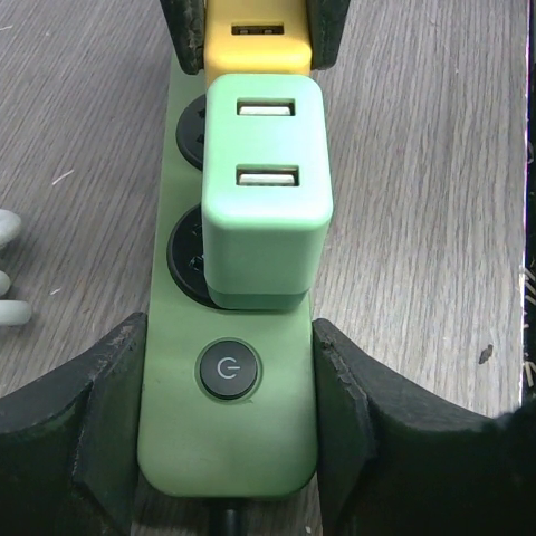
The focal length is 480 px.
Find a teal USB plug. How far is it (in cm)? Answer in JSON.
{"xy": [266, 164], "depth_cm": 9.7}
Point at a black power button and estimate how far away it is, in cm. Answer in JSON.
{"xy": [227, 362], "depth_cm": 12.5}
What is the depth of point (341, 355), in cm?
10.9
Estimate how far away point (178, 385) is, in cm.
12.4
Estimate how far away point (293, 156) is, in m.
0.098
